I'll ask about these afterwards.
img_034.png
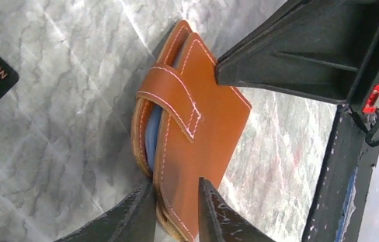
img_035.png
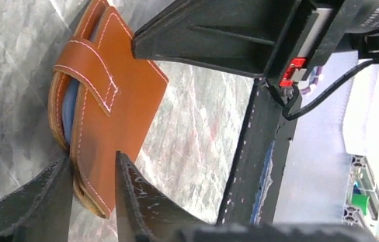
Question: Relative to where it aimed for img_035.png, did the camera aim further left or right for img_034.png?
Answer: Left.

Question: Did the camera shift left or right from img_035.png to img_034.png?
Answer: Left.

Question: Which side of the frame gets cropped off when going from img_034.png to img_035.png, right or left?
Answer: Left.

